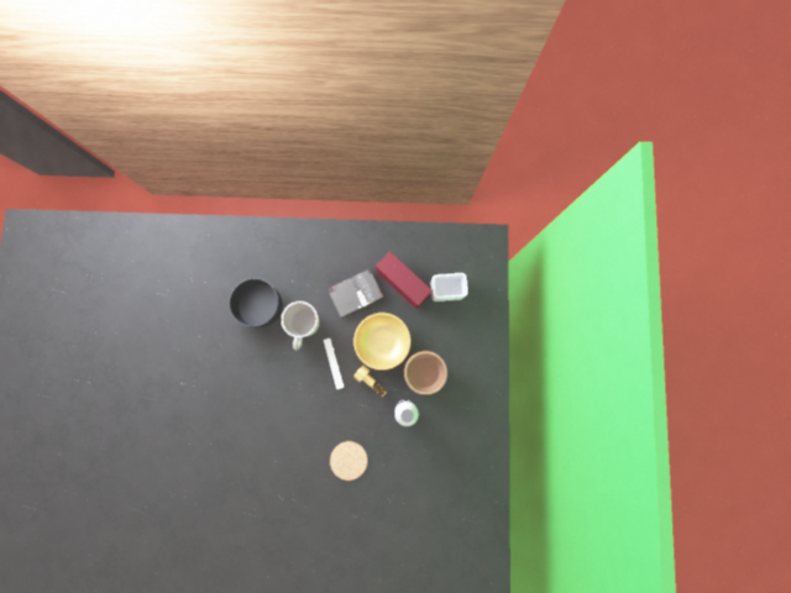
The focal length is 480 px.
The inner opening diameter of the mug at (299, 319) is 8.0 centimetres.
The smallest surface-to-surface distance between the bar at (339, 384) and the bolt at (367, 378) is 3.4 centimetres.
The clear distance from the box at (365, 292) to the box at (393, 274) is 1.3 centimetres.
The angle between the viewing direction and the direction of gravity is 8 degrees.
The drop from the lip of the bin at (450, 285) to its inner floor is 5.3 centimetres.
